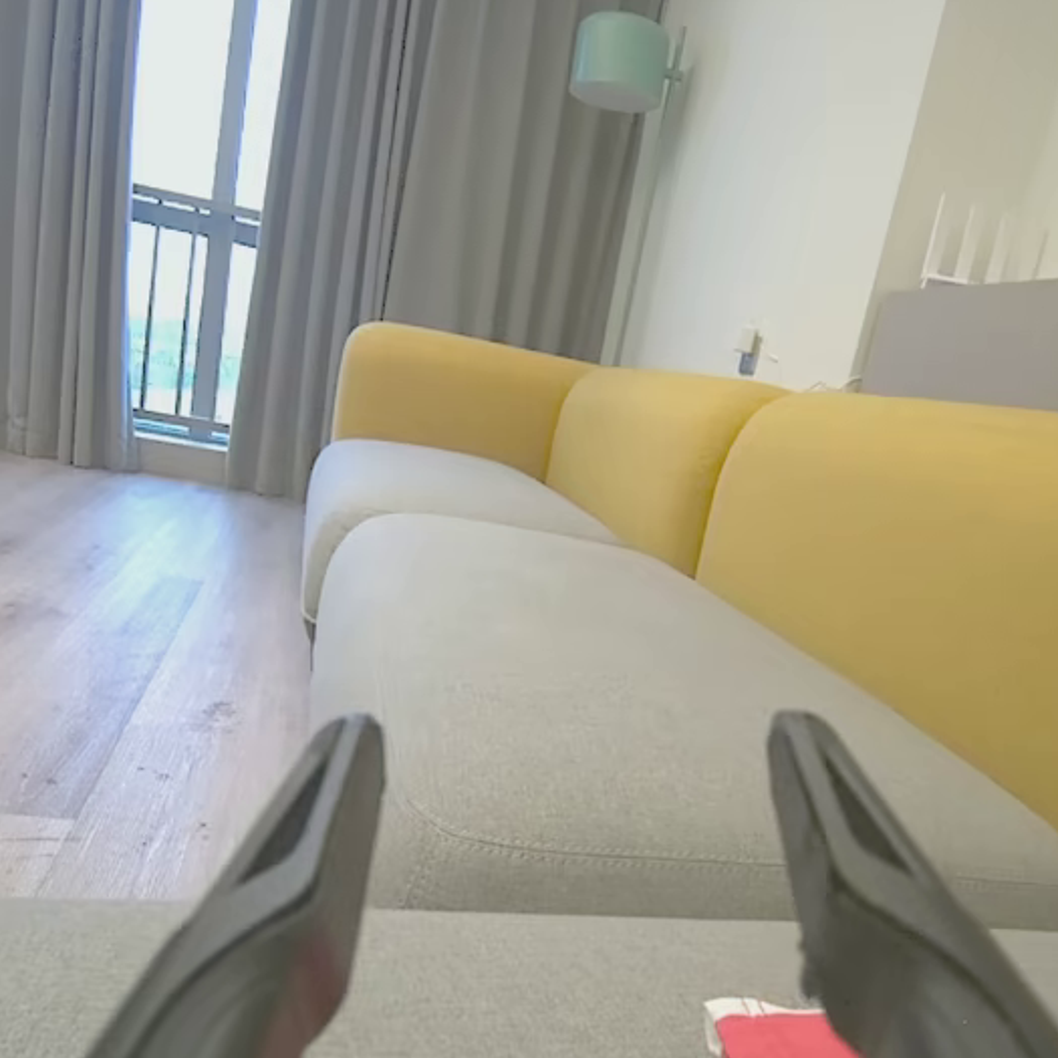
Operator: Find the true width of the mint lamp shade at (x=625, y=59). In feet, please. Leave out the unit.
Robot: 1.0
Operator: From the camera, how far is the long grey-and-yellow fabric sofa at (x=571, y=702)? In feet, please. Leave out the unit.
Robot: 2.5
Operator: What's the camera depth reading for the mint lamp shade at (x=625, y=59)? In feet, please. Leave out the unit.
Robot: 9.5
